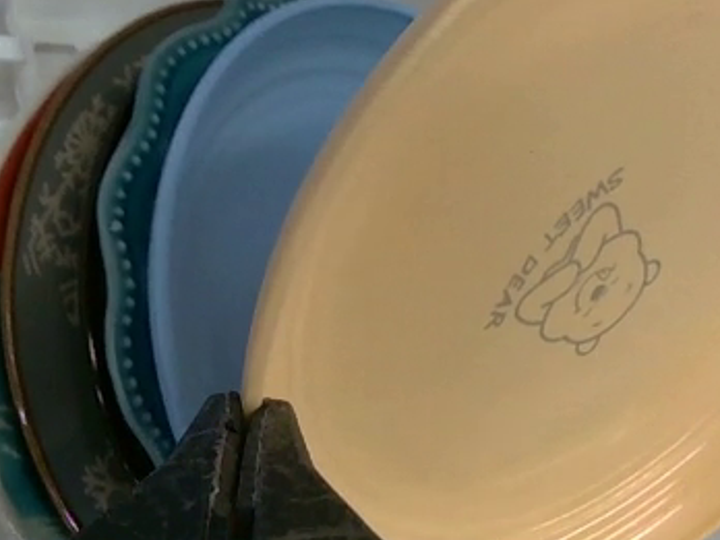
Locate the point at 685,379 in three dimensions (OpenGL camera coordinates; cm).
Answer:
(9.0, -3.1, -23.2)

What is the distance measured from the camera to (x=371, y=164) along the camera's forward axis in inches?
5.36

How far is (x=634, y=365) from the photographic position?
0.22 meters

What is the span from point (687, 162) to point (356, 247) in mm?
88

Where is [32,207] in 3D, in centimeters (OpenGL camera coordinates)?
(-8.2, 1.6, -19.8)

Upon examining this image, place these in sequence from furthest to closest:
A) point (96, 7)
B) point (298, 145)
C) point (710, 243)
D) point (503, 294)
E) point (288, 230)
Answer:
point (96, 7)
point (298, 145)
point (710, 243)
point (503, 294)
point (288, 230)

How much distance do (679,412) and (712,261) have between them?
0.05 m

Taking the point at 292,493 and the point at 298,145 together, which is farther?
the point at 298,145

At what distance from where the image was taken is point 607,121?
0.17m

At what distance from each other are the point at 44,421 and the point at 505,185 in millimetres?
120

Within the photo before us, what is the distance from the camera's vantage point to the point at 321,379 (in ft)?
0.51

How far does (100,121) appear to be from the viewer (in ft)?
0.70

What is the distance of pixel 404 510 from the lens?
0.637ft

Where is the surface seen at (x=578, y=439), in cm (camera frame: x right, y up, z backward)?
(5.9, -4.6, -22.5)

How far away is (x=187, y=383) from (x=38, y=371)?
1.50 inches

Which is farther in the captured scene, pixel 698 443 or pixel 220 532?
pixel 698 443

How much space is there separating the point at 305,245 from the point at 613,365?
0.12 m

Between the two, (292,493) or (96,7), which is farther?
(96,7)

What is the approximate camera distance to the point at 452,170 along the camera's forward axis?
0.15 m

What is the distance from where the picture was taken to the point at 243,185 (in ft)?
0.71

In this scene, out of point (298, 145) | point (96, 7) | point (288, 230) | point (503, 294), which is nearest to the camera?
point (288, 230)

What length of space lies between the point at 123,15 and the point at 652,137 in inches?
7.70

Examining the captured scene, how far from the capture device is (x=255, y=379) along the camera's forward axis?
132mm
